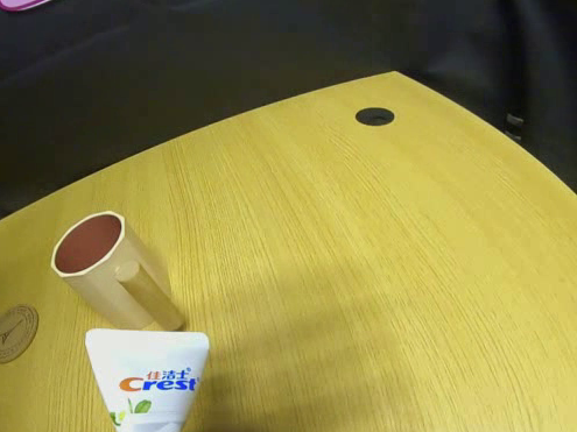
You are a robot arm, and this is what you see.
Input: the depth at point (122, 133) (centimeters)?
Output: around 51.1 cm
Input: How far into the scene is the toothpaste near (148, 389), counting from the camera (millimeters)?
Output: around 106 mm
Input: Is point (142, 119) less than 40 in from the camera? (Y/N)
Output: Y
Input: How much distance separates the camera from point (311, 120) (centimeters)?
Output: around 50.8 cm
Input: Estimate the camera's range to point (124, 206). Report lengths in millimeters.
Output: around 462 mm
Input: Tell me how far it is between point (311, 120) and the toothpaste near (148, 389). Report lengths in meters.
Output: around 0.463 m
